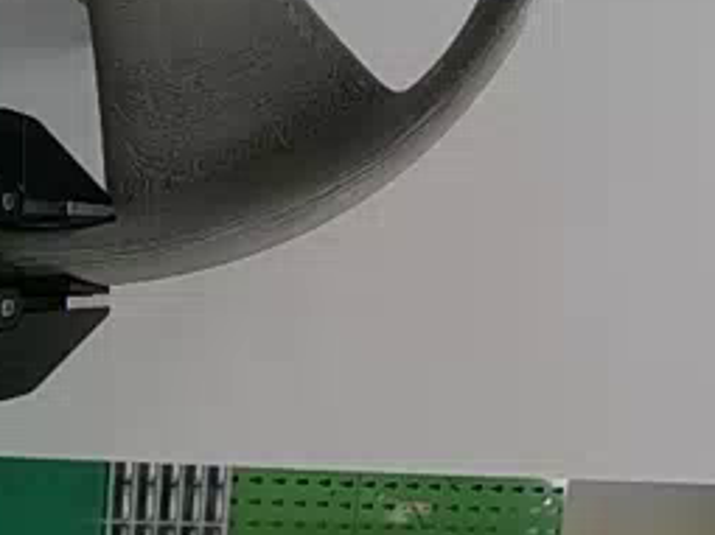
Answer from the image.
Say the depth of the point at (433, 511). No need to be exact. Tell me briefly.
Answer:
It's roughly 1355 mm from the lens.
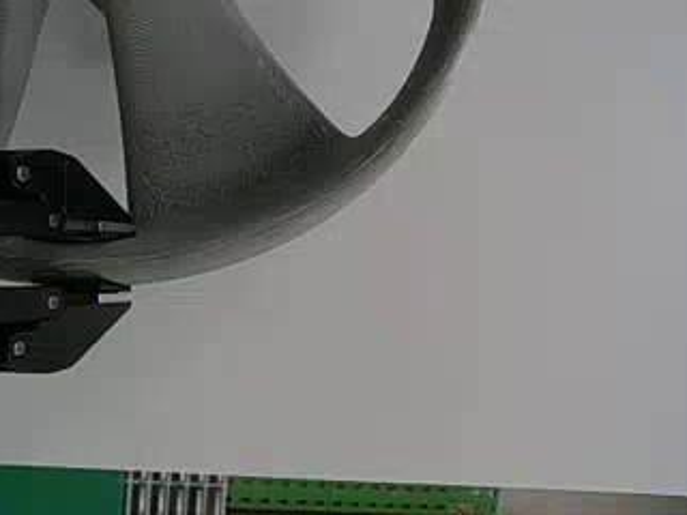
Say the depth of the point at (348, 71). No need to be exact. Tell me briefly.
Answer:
It's roughly 301 mm from the lens.
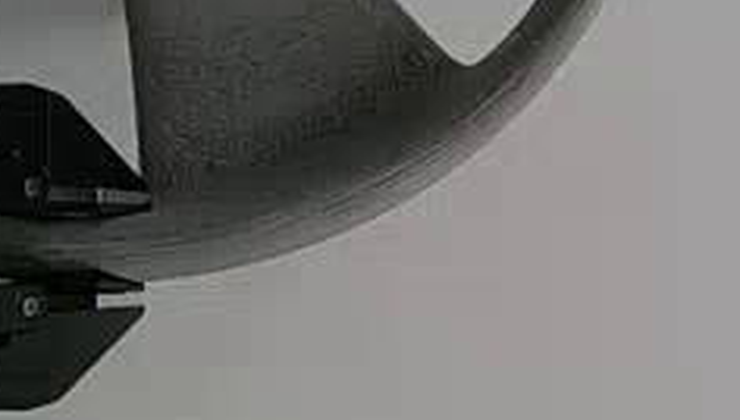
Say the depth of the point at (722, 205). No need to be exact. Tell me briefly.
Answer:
It's roughly 403 mm from the lens.
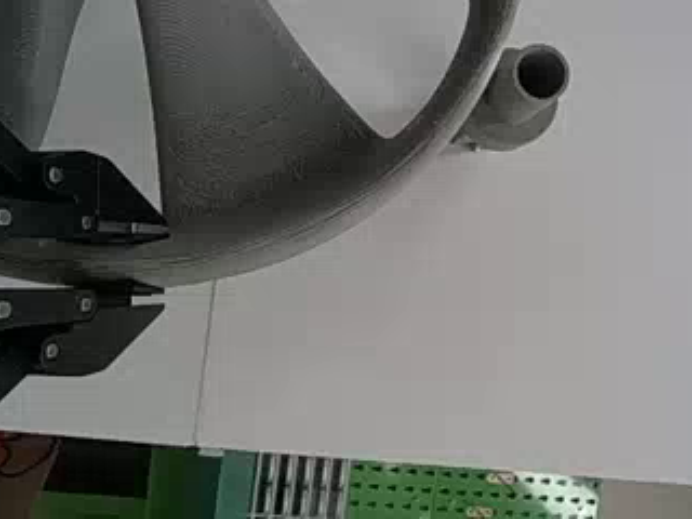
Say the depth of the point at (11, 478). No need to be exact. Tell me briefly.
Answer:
It's roughly 781 mm from the lens.
